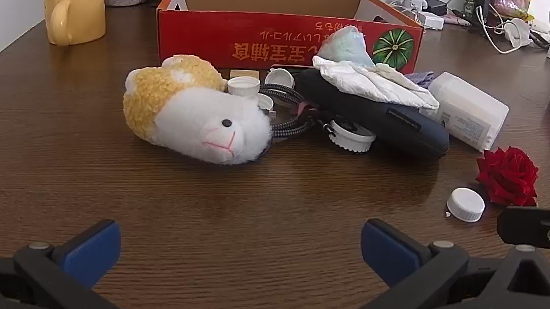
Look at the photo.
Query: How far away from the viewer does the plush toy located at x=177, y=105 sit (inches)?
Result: Roughly 10.3 inches.
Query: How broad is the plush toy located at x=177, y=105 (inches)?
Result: Roughly 4.5 inches.
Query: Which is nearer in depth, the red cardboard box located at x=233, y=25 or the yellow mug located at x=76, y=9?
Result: The red cardboard box.
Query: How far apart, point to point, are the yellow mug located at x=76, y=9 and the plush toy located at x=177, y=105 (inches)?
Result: Roughly 13.0 inches.
